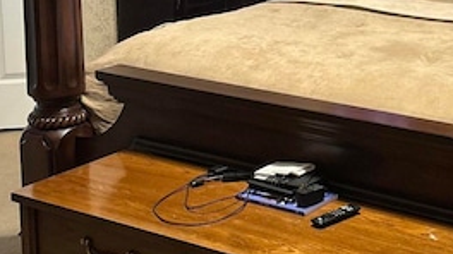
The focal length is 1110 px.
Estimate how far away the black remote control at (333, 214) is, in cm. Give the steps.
Opposite edges: (311, 227), (358, 205)
True span across the line of sight ~ 12.4 cm
Span in pixels = sqrt((358 - 311)**2 + (227 - 205)**2) = 52 px
Distance = focal length * true span / span in pixels = 1110 * 12.4 / 52 = 264.7 cm
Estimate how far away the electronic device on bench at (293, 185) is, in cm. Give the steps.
Opposite edges: (250, 177), (336, 198)
True span across the line of sight ~ 22.0 cm
Span in pixels = sqrt((336 - 250)**2 + (198 - 177)**2) = 89 px
Distance = focal length * true span / span in pixels = 1110 * 22.0 / 89 = 274.4 cm
